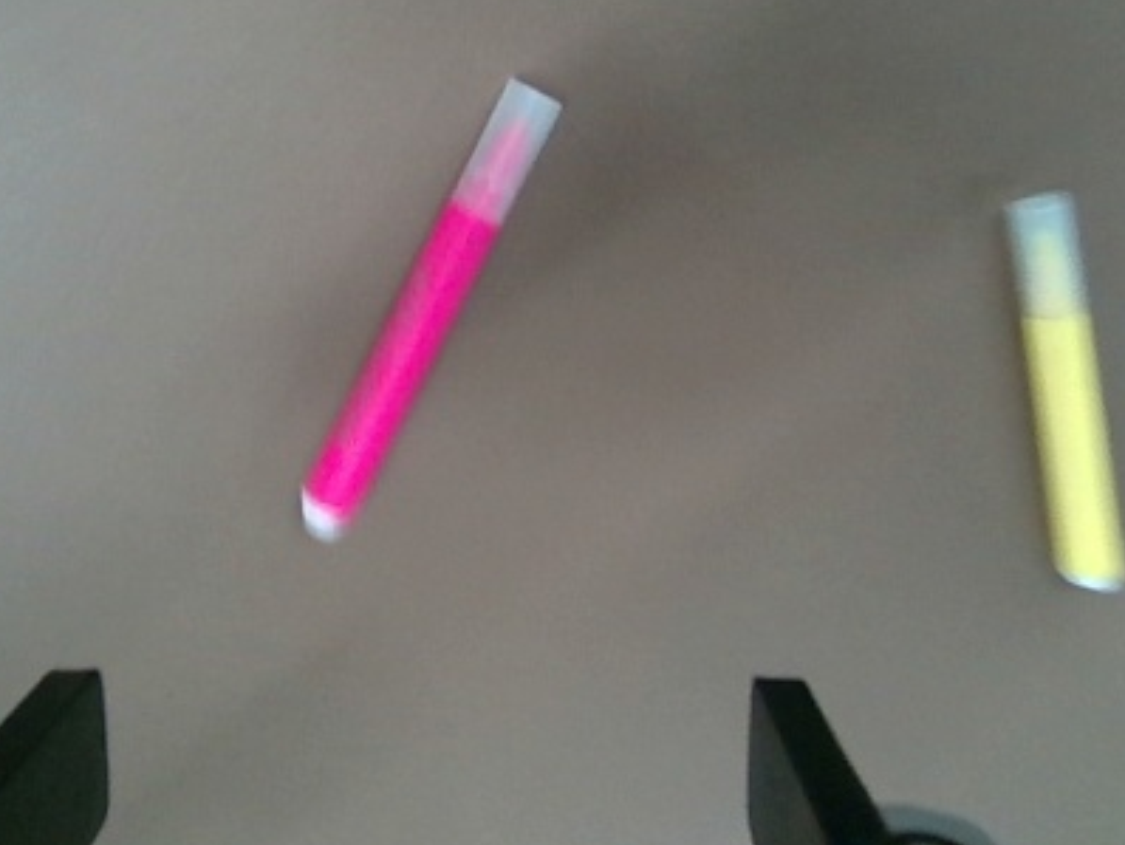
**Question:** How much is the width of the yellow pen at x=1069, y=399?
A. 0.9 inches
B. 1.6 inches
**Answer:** A. 0.9 inches

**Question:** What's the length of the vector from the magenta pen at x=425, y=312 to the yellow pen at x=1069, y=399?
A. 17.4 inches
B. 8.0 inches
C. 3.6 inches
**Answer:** B. 8.0 inches

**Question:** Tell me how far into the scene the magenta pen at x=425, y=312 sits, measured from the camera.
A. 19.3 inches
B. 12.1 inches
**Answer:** B. 12.1 inches

